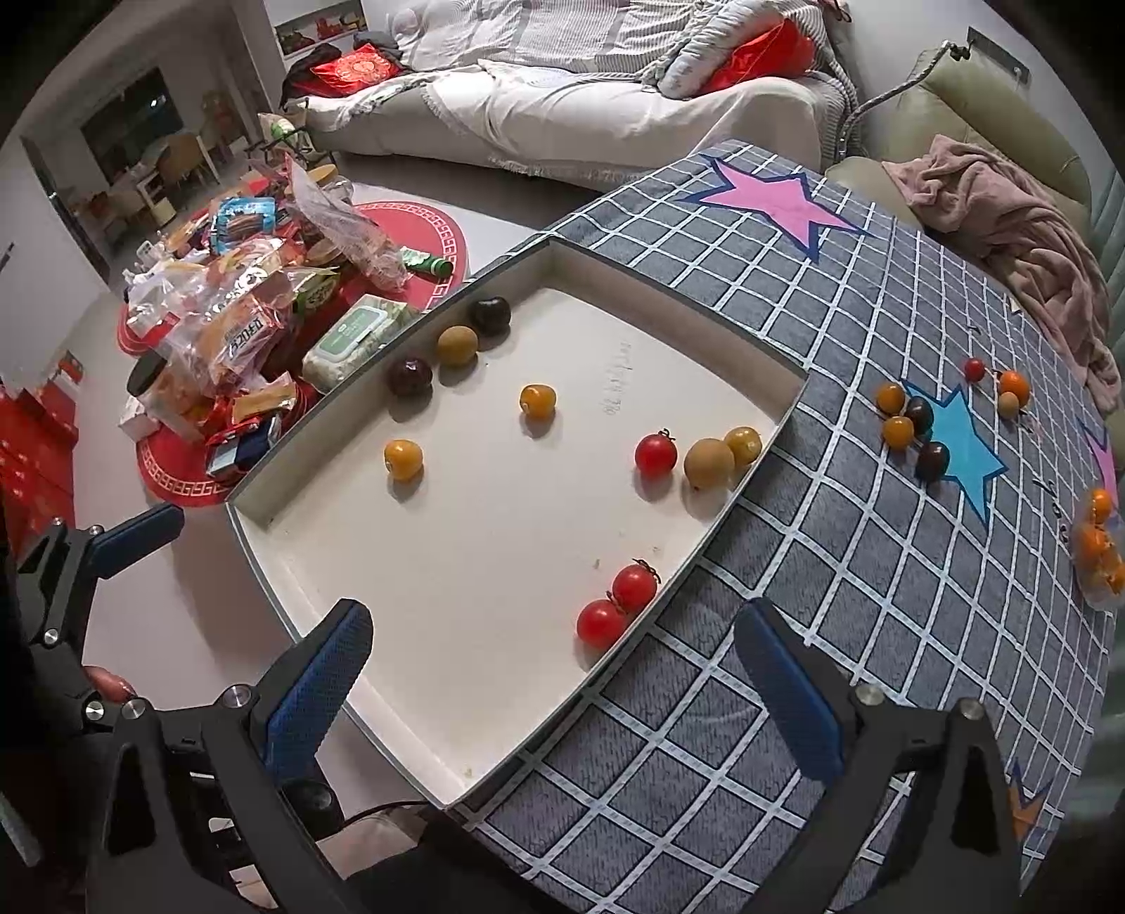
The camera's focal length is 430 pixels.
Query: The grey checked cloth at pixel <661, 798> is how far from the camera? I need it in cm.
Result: about 15.8 cm
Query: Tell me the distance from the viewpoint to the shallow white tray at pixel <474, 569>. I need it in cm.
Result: about 21.2 cm
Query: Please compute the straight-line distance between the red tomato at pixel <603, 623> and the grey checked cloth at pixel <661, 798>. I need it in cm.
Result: about 9.4 cm
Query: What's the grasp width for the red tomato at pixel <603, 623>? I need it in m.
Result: about 0.021 m
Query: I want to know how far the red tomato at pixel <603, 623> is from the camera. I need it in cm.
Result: about 18.2 cm
